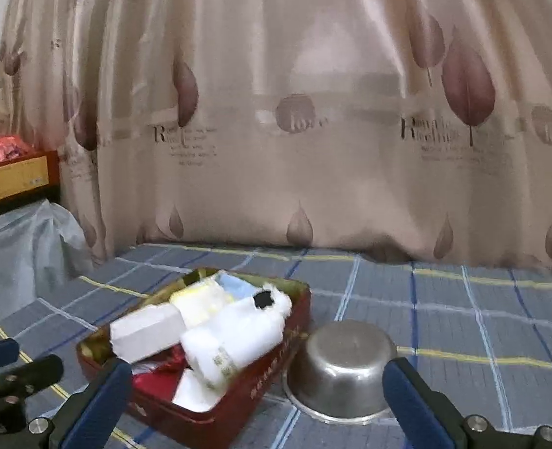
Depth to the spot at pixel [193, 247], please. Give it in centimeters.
It's roughly 66 cm from the lens.
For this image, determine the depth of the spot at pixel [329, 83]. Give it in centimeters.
Looks like 50 cm.
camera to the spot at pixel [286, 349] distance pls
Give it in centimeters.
The depth is 29 cm.
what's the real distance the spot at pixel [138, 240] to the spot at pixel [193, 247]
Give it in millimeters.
I'd say 204 mm.
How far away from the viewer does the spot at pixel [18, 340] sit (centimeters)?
About 30 cm.
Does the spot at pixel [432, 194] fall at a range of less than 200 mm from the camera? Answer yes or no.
No.
